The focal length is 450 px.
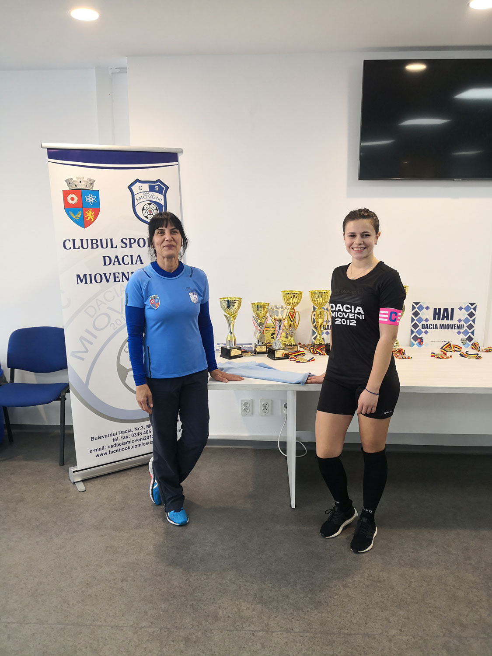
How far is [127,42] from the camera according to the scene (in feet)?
9.17

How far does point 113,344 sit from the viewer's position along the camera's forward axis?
294 centimetres

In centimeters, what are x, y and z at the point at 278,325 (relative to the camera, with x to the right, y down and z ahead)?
(22, -2, 296)

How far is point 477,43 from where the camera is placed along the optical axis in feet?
9.33

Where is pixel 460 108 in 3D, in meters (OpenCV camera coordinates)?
(1.38, -1.41, 2.88)

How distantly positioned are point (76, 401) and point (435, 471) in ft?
7.95

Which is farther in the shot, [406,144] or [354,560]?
[406,144]

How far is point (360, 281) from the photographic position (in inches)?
77.5

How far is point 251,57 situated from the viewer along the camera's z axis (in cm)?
298

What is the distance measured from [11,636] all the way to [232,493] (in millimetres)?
1306

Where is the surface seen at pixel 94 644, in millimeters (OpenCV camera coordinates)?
(-570, 1189, 1684)

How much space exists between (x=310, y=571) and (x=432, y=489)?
3.72 feet

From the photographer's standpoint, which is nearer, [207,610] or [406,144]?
[207,610]

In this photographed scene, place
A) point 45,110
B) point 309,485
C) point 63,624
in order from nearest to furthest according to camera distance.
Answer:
point 63,624 → point 309,485 → point 45,110

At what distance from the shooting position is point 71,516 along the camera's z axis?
2.51 m

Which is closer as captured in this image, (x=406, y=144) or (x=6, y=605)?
(x=6, y=605)

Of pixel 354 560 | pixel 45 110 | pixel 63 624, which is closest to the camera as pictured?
pixel 63 624

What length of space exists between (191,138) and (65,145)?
85 centimetres

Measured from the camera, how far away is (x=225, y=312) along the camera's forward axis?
2945 millimetres

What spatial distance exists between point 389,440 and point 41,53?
3632mm

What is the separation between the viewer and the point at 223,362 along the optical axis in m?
2.72

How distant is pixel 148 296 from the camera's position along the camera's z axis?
217 centimetres

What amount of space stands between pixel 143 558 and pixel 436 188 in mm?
2865
